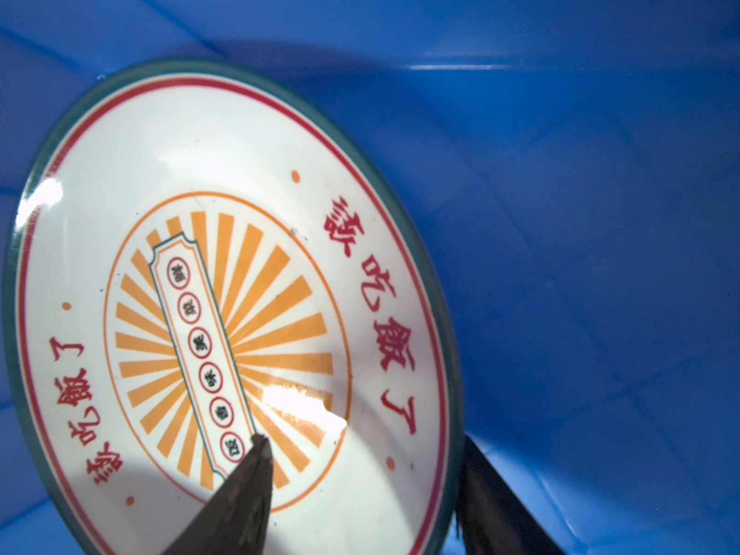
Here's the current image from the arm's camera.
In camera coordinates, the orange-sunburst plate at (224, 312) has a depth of 12.0 cm.
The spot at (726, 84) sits 7.7 cm from the camera.
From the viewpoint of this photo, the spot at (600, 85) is 8.5 cm away.
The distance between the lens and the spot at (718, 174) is 8.0 cm.
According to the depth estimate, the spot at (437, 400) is 8.4 cm from the camera.
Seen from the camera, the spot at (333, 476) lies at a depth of 11.0 cm.
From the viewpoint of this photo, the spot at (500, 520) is 6.3 cm away.
